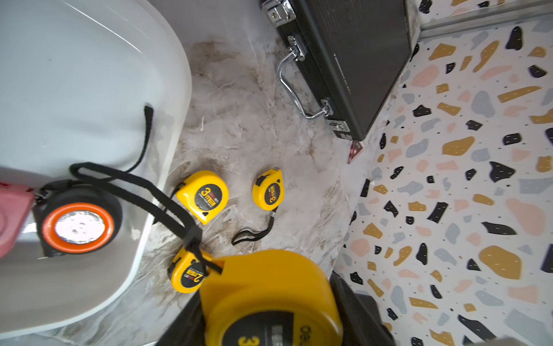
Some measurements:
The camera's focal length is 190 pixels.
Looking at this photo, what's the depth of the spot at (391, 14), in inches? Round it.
about 12in

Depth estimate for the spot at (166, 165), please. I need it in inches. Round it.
about 7in

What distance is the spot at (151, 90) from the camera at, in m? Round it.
about 0.20m

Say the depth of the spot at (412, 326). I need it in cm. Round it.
about 51cm

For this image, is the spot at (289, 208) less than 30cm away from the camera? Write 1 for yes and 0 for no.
0

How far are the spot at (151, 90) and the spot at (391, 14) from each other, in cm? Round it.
about 36cm

